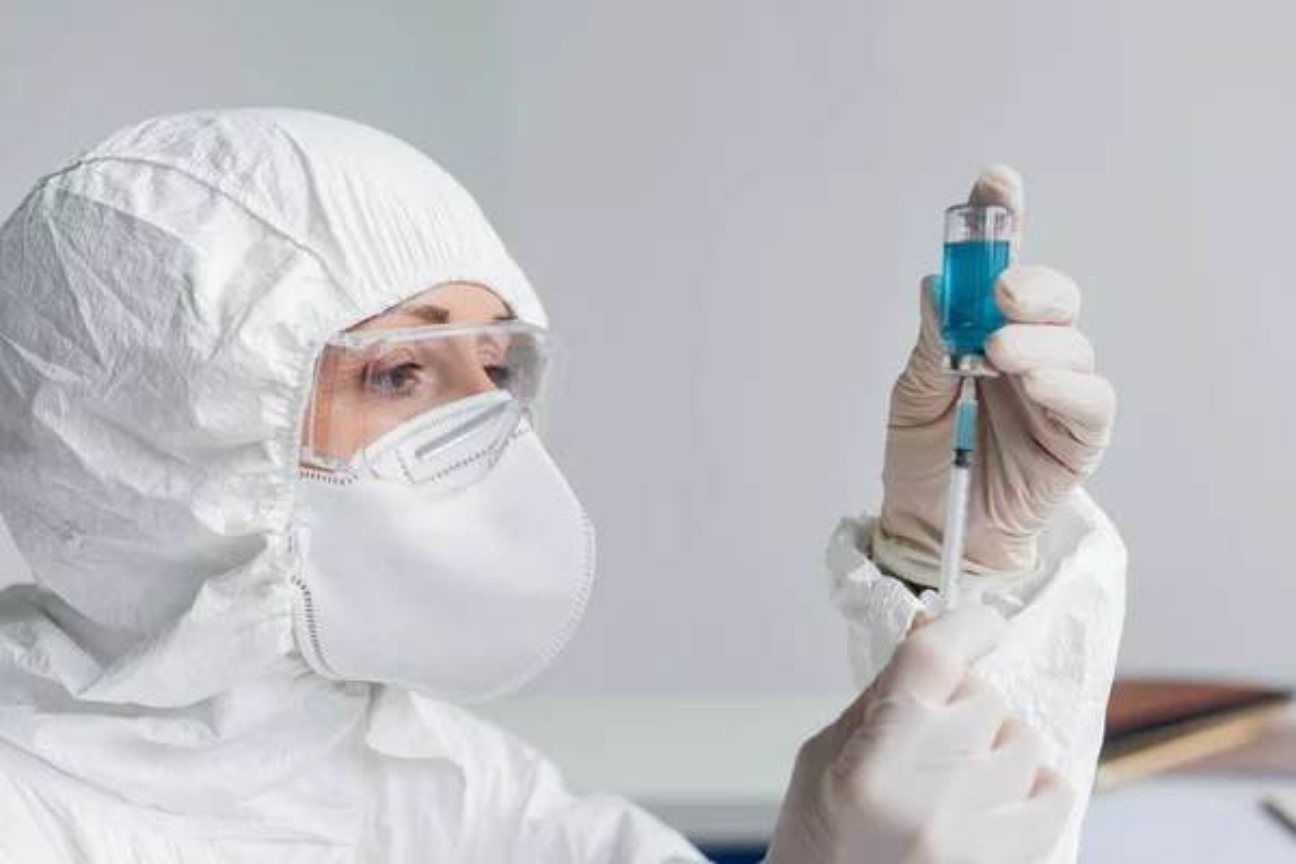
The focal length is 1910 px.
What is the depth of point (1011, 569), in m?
0.85
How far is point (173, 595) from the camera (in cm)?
85.0
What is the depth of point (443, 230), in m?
0.86
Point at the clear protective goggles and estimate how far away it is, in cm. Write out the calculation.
Pixel: (428, 400)
Edges: (303, 430), (556, 370)
Apparent size = √((556 - 303)² + (430 - 370)²) = 260 px
Physical size ≈ 11.5 cm
Depth = focal length · physical size / apparent size = 1910 · 11.5 / 260 = 84.5 cm
